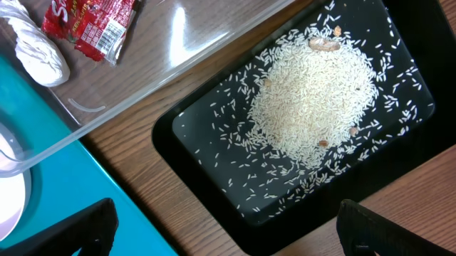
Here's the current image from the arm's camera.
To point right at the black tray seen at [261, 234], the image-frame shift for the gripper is down.
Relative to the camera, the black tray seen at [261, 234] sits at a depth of 10.7 inches.
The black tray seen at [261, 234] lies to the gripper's right.
